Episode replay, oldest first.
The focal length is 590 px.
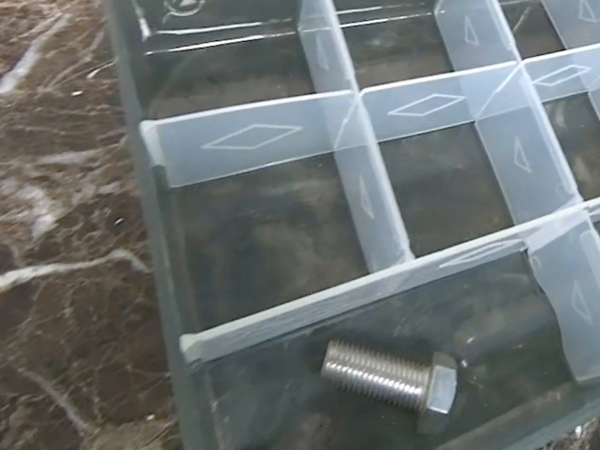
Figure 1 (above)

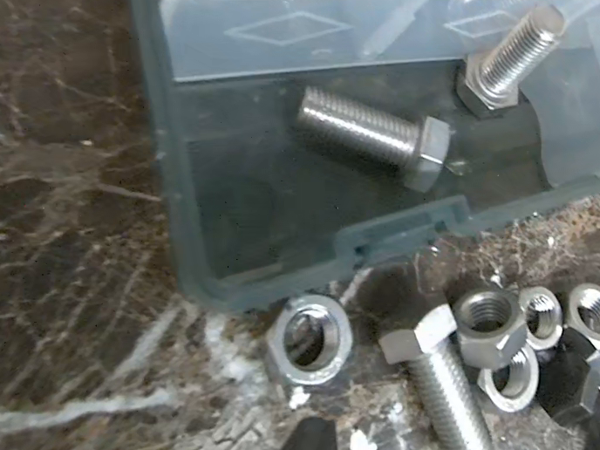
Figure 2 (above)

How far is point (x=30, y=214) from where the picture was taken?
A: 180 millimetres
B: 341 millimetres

A

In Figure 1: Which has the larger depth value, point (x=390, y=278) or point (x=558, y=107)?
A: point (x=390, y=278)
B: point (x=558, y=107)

B

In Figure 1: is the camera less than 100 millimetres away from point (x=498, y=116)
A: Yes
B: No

B

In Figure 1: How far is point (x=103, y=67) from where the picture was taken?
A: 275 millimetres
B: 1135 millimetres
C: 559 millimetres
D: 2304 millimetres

A

